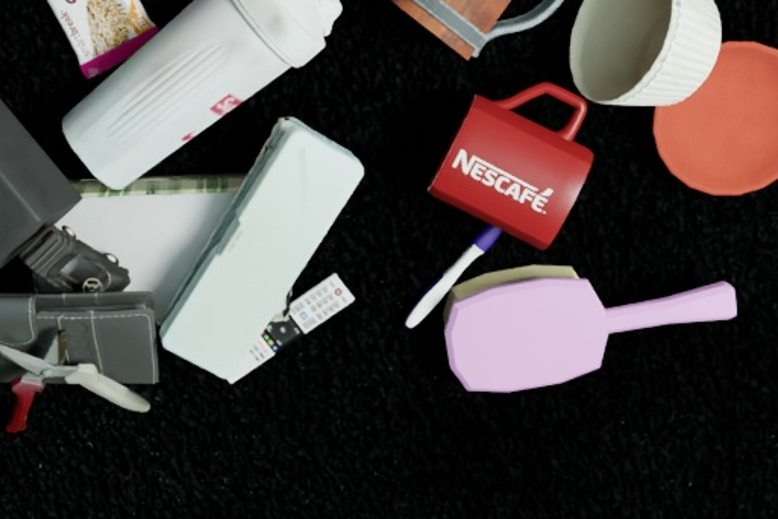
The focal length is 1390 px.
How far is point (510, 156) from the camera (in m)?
1.01
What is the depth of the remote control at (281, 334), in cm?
113.0
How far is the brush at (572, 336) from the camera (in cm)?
111.2
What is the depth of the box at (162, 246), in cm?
109.7
